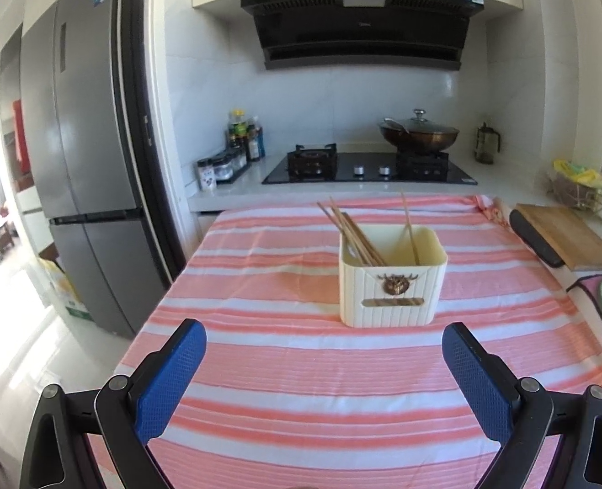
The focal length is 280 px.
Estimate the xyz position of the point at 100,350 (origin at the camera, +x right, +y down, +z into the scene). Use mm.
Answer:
(-1223, 629, 1298)

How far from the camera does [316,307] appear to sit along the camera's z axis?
19.23 inches

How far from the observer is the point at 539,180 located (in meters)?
0.734

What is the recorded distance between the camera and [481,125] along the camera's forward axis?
3.585ft

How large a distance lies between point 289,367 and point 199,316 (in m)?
0.207

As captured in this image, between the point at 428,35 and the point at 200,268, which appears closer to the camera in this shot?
the point at 200,268

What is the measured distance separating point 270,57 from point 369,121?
550mm

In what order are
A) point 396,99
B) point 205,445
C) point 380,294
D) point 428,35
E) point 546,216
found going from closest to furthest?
point 205,445 → point 380,294 → point 546,216 → point 428,35 → point 396,99

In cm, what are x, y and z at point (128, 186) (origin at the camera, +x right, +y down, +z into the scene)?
(-61.1, -20.0, 84.9)

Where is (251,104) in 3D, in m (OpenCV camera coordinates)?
(-0.254, -0.681, 1.252)

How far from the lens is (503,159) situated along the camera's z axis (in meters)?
0.958

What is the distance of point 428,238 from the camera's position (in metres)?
0.442

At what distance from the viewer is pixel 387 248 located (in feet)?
1.583

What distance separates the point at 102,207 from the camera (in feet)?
3.018

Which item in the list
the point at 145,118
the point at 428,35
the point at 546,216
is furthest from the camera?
the point at 428,35

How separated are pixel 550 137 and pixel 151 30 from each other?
4.447 ft

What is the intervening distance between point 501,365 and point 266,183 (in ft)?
3.060

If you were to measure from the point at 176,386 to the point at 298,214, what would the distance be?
740 mm

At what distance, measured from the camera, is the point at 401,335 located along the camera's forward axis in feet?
1.348

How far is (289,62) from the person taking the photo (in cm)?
105.0

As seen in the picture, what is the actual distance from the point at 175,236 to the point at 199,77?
0.608 m

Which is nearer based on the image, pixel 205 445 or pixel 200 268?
pixel 205 445

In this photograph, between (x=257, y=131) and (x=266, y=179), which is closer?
(x=266, y=179)
